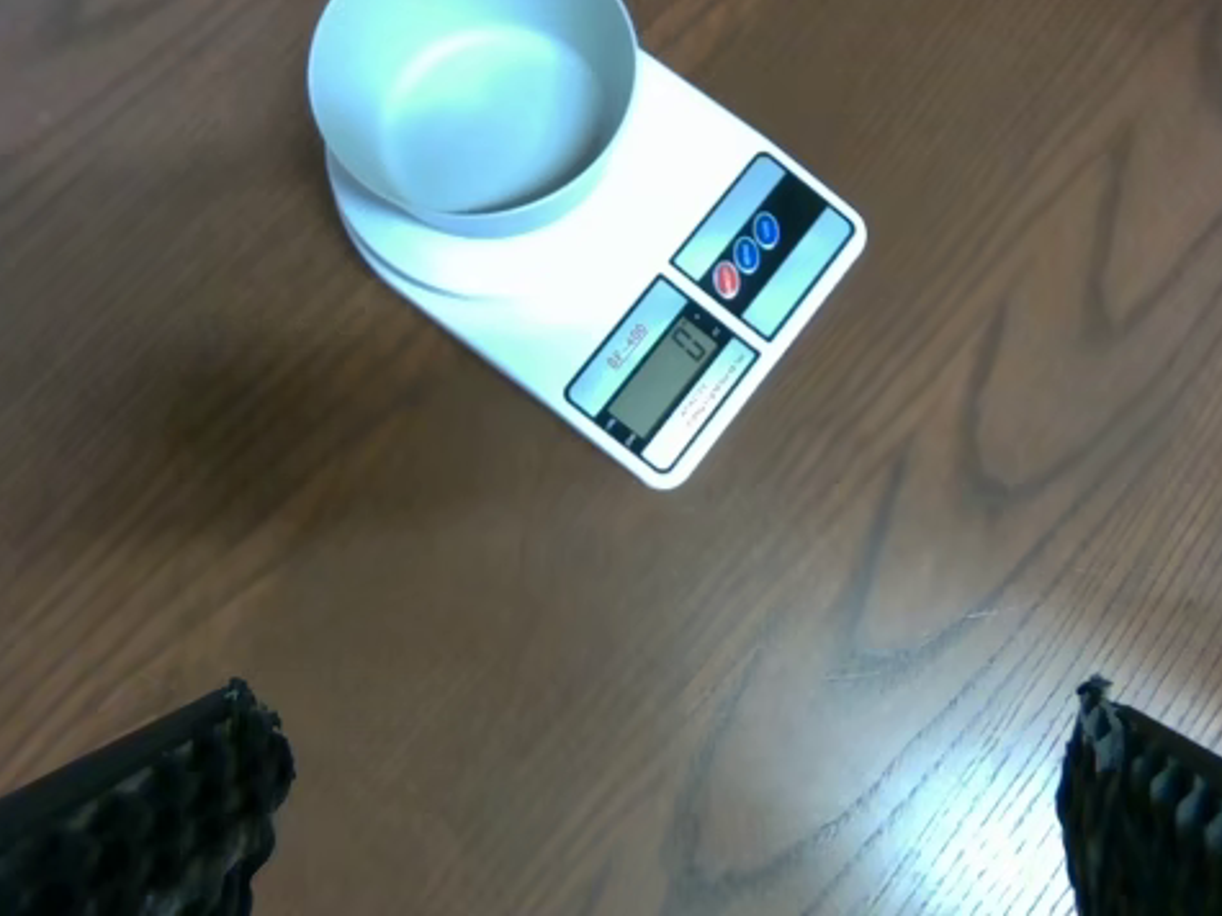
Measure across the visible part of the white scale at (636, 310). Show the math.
Real size ≈ 15.2 cm
Edges: (482, 354), (690, 85)
Size in the image = sqrt((690 - 482)^2 + (354 - 85)^2) = 340 px
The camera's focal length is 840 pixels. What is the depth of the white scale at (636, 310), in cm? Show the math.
Depth = focal length * real size / size in the image = 840 * 15.2 / 340 = 37.6 cm
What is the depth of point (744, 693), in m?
0.351
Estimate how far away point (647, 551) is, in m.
0.359
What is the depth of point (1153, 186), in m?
0.399
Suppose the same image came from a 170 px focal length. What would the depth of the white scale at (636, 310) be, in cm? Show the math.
Depth = focal length * real size / size in the image = 170 * 15.2 / 340 = 7.6 cm
